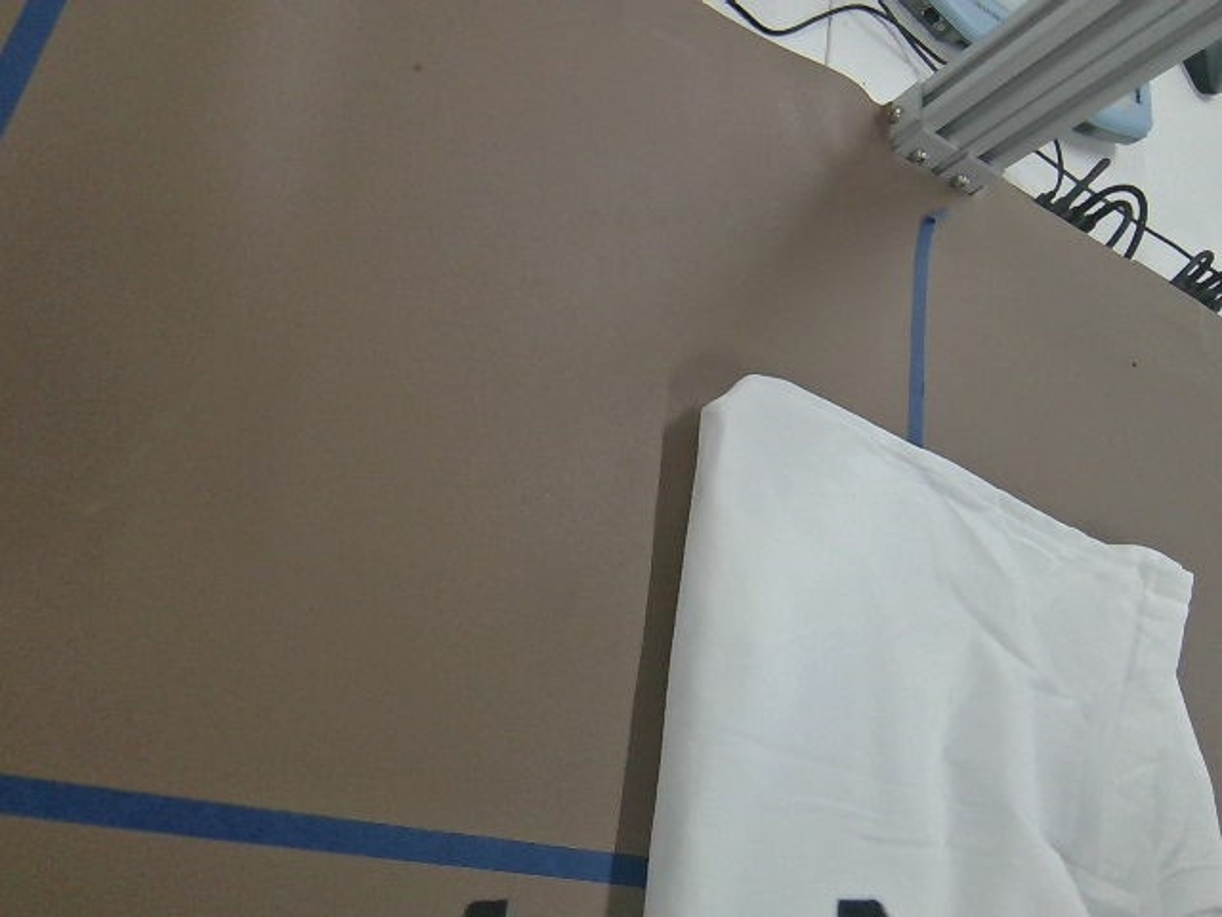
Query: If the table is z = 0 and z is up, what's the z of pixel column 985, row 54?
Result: 0.069 m
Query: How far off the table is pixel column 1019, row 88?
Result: 0.073 m
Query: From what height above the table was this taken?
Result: 0.299 m
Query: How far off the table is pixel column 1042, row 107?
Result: 0.073 m
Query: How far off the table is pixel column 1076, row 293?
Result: 0.000 m
